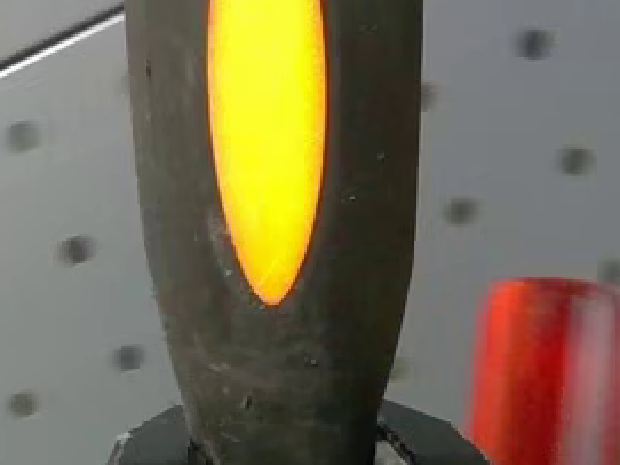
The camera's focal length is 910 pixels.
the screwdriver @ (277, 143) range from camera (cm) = 7
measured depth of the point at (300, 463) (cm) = 8
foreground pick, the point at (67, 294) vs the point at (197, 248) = point at (197, 248)
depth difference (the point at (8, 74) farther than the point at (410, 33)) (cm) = 11
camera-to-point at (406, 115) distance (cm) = 8
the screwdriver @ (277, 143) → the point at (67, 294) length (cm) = 13
